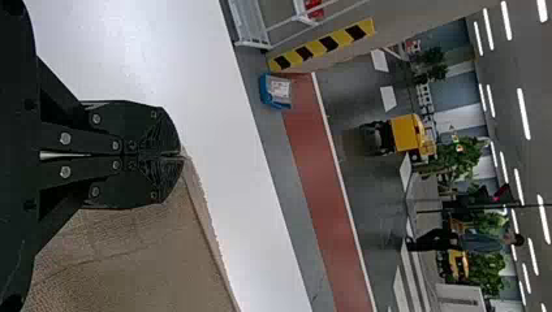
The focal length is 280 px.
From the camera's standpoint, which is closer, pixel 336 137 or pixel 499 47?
pixel 336 137

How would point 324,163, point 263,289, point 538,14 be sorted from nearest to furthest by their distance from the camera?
point 263,289 → point 324,163 → point 538,14

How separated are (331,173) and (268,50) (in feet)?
4.533

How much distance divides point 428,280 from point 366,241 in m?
4.373

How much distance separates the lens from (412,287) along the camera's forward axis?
16.341ft

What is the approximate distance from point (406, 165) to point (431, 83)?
772.6 cm

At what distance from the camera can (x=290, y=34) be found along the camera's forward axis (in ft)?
6.521

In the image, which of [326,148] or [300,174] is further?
[326,148]

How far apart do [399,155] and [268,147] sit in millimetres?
5465

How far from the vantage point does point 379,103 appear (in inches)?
228.10

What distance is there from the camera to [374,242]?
3.700m

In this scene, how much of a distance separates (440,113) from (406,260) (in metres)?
10.263

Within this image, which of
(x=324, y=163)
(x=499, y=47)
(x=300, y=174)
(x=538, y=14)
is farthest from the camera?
(x=499, y=47)

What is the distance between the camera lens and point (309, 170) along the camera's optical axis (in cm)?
244.4

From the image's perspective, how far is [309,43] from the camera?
1.951 metres

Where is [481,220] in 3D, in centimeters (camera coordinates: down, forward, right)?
(263.6, 1120.4, 822.4)

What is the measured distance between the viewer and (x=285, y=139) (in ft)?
7.182

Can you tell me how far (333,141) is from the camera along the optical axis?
3.114 m

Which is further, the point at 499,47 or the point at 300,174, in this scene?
the point at 499,47

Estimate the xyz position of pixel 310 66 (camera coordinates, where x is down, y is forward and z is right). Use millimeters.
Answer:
(-785, 2511, 306)

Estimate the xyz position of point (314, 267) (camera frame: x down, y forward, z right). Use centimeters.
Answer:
(87.8, 219.3, 29.8)

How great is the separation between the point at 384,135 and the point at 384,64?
3.575 meters

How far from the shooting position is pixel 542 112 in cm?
541.2
